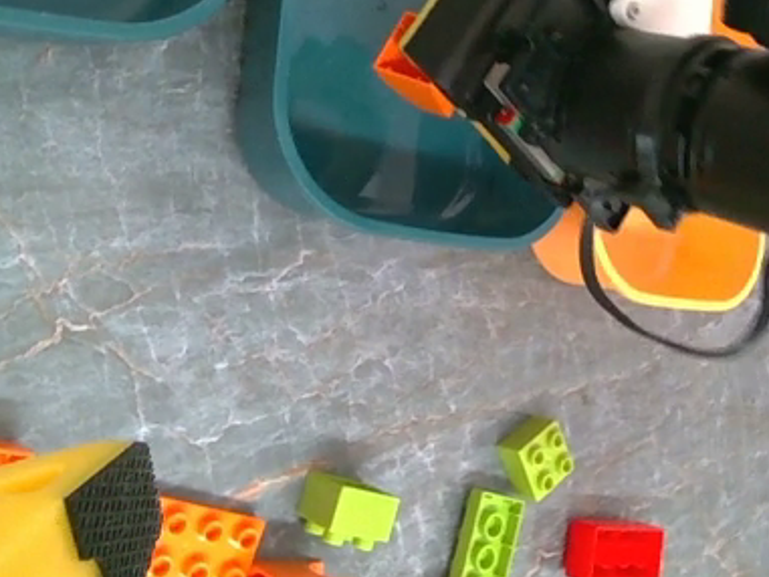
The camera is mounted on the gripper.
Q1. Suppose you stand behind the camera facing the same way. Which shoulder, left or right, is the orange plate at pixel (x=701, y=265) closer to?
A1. right

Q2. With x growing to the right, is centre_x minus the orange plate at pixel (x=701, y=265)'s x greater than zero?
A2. no

